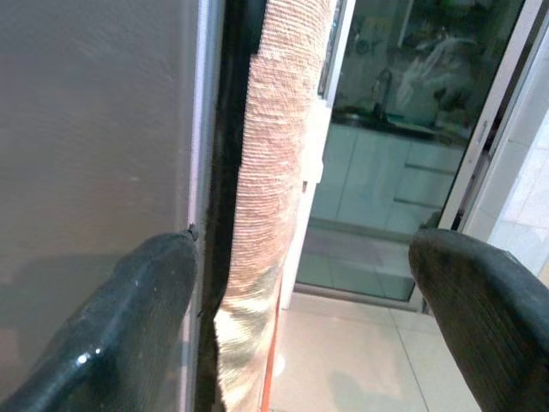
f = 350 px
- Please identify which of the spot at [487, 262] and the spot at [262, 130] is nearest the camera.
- the spot at [487, 262]
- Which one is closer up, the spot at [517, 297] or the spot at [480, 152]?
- the spot at [517, 297]
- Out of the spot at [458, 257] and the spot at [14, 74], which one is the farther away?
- the spot at [14, 74]
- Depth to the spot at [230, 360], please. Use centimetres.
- 18.4 cm
